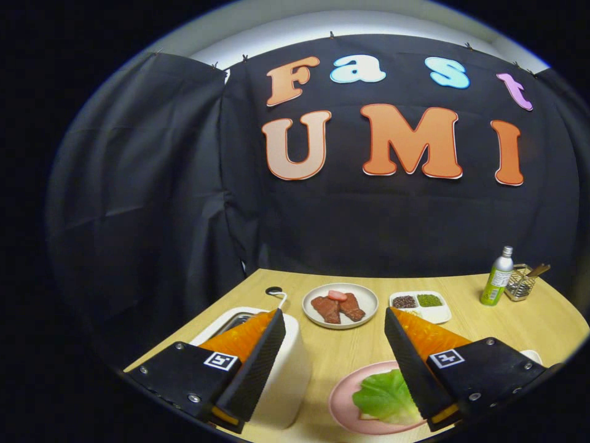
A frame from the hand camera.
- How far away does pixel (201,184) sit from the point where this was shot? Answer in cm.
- 83.7 centimetres
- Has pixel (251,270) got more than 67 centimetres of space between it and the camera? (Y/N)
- Y
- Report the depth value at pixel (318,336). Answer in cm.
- 38.3 centimetres
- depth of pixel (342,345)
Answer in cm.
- 34.1 centimetres
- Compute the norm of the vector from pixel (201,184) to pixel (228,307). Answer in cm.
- 61.0 centimetres
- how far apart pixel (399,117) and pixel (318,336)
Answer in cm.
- 81.4 centimetres
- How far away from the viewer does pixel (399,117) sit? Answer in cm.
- 55.9 centimetres
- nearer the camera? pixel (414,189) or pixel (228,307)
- pixel (228,307)
